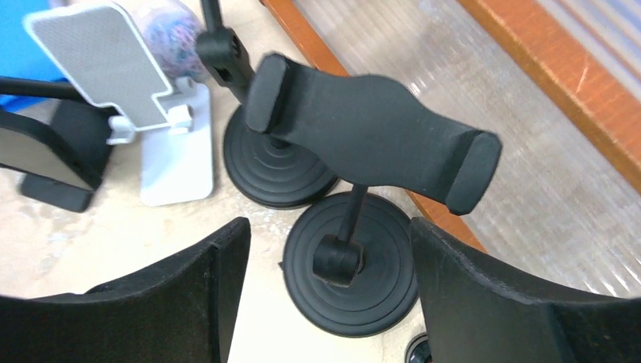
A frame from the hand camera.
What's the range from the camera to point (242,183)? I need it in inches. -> 11.5 in
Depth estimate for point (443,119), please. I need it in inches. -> 4.2 in
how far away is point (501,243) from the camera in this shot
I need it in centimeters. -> 26.1 cm
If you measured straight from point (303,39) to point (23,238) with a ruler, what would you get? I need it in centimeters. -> 31.2 cm
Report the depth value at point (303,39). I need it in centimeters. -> 30.3 cm
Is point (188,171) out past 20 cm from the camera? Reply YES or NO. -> YES
